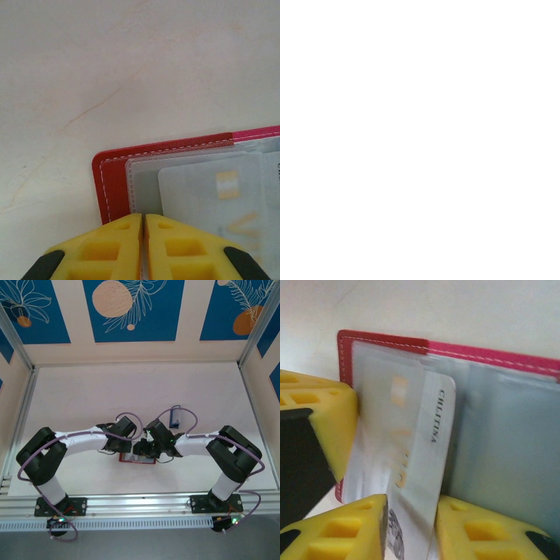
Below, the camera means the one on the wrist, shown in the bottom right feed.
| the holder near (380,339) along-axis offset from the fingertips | 3.9 cm |
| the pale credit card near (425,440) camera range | 8.4 cm |
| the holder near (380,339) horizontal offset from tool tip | left 1.4 cm |
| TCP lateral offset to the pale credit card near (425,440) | right 0.4 cm |
